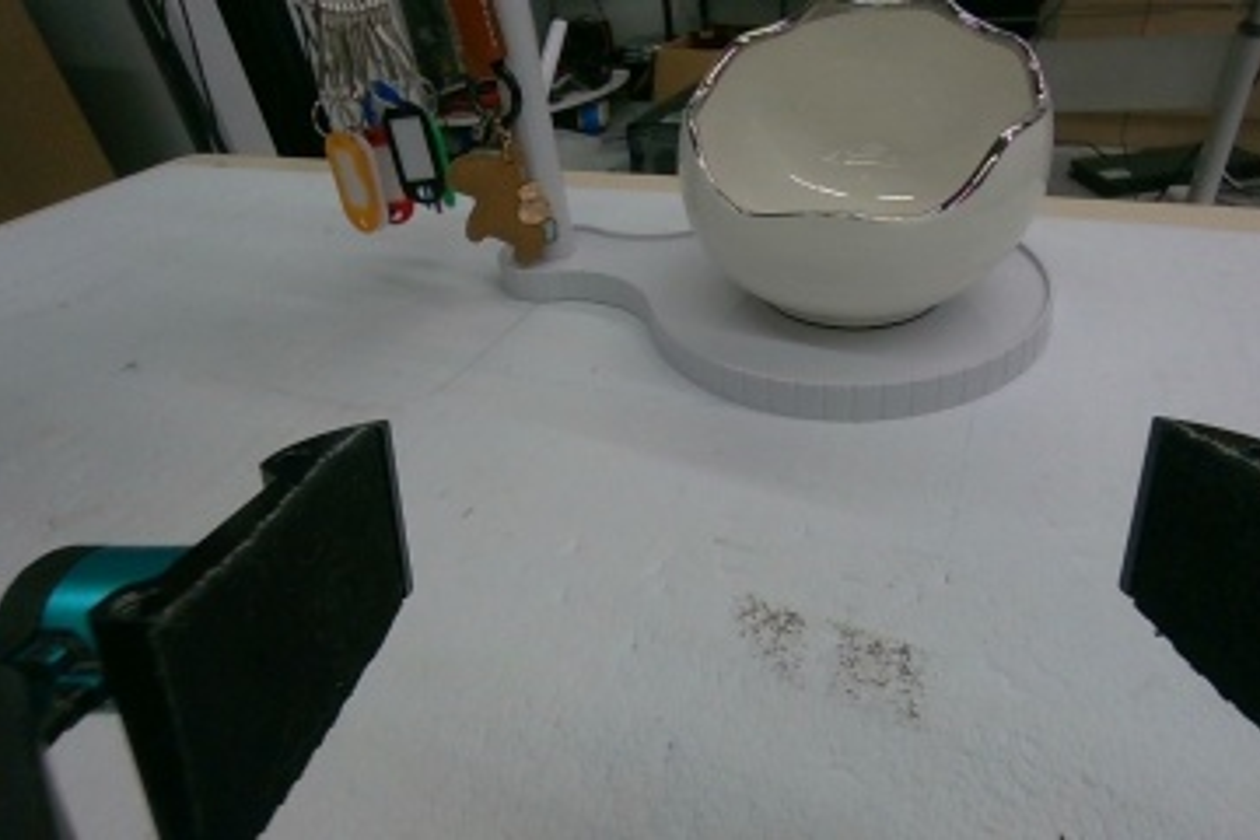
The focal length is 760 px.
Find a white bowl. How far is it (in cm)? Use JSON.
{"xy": [869, 127], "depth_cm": 32.0}
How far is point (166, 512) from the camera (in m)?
0.265
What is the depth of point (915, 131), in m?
0.313
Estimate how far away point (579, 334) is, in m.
0.337
